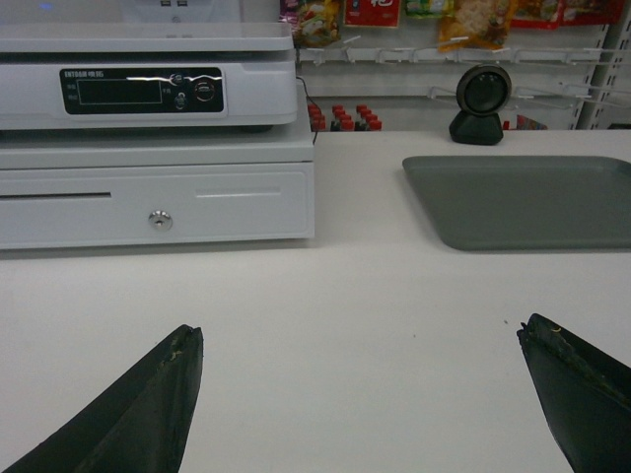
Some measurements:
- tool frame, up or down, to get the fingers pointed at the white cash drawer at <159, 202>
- down
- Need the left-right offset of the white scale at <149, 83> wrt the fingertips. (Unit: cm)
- left by 14.9 centimeters
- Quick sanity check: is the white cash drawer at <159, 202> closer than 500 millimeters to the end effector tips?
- yep
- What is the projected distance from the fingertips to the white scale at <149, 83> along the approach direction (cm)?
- approximately 27.6 centimeters
